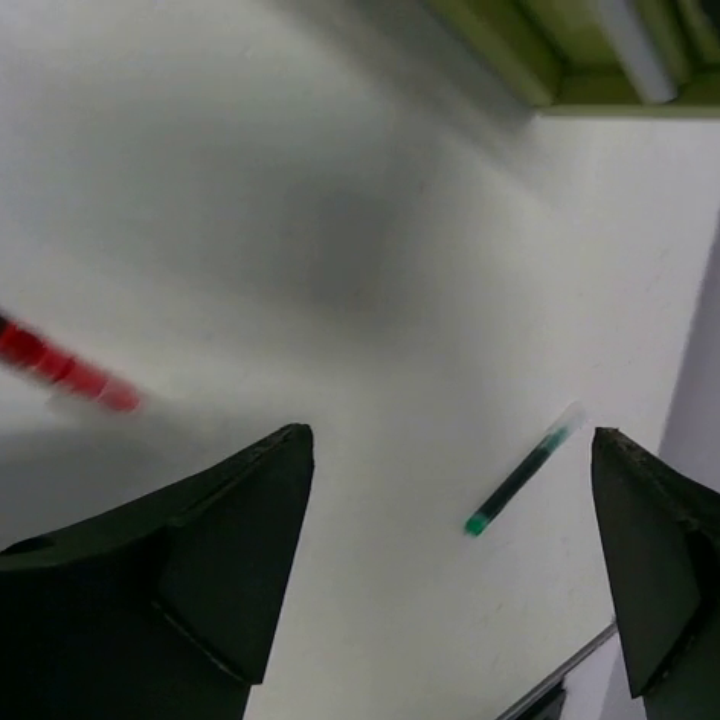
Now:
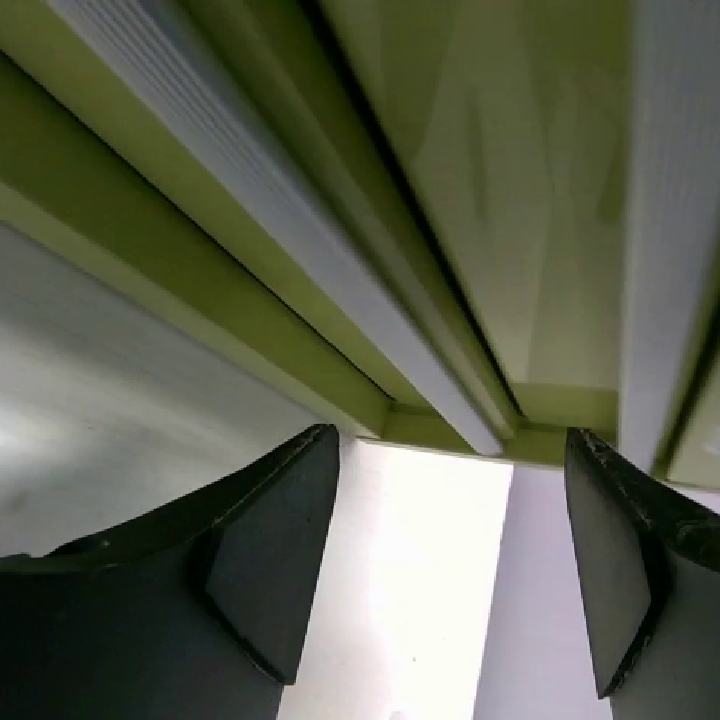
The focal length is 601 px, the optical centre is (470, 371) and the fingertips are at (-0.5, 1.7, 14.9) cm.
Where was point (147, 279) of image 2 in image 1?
out of view
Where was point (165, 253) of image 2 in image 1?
out of view
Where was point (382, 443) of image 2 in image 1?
[556, 109]
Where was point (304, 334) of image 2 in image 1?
out of view
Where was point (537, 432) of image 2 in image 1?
[713, 74]
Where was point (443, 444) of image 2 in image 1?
[613, 100]
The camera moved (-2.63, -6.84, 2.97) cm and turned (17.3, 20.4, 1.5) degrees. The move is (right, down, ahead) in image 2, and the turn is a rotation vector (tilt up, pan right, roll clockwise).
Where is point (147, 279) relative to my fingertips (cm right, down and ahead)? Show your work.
Same point in image 1: out of view, so can't triangulate
Depth: about 14.3 cm
Right of the camera = (x - centre x) * depth / focal length = (147 - 470) * 14.3 / 601 = -7.7 cm
Down from the camera = (y - centre y) * depth / focal length = (279 - 371) * 14.3 / 601 = -2.2 cm
Offset = (right, down, depth) - fingertips = (-7.7, -2.2, 14.3) - (-0.5, 1.7, 14.9) = (-7.2, -3.9, -0.6) cm
Between the fingers? no
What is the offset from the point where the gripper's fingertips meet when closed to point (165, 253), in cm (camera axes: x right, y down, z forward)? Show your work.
Same point in image 1: out of view, so can't triangulate
Depth: about 14.6 cm
Right of the camera = (x - centre x) * depth / focal length = (165 - 470) * 14.6 / 601 = -7.4 cm
Down from the camera = (y - centre y) * depth / focal length = (253 - 371) * 14.6 / 601 = -2.9 cm
Offset = (right, down, depth) - fingertips = (-7.4, -2.9, 14.6) - (-0.5, 1.7, 14.9) = (-6.9, -4.6, -0.3) cm
Between the fingers? no
